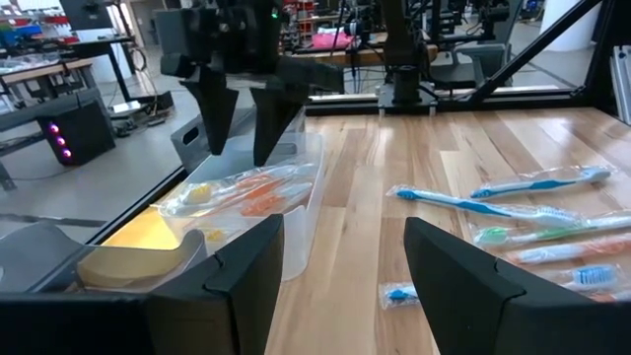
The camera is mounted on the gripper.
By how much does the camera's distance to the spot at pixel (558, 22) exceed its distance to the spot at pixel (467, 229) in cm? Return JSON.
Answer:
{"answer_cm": 24.3}
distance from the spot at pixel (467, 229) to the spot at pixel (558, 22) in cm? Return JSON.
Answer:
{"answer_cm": 51.2}
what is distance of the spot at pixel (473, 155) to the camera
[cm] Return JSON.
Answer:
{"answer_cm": 50.2}
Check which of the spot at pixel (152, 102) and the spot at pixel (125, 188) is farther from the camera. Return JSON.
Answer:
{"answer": "spot at pixel (152, 102)"}
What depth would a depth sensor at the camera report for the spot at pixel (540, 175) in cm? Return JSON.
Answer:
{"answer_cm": 42.5}
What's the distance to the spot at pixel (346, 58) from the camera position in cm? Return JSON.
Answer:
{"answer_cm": 172.4}
